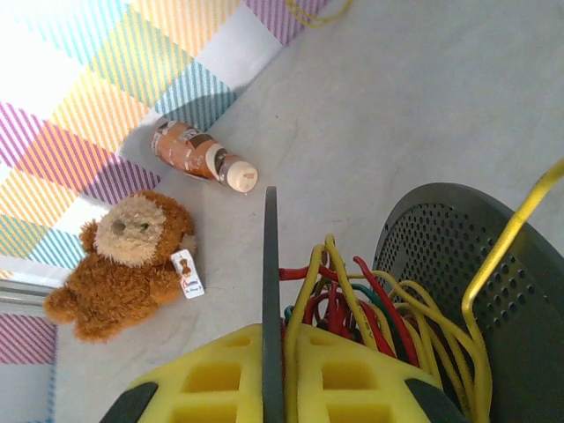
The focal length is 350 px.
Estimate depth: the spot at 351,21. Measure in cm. That's 38.5 cm.
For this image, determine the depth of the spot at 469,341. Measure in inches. Roughly 4.5 in from the viewpoint.
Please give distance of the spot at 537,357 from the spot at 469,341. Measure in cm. The distance is about 2.2 cm.
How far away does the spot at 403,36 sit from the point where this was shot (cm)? Close to 33.4 cm.
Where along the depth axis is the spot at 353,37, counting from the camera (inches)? The spot at 353,37 sits about 14.8 in away.
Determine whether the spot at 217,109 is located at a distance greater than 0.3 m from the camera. Yes.
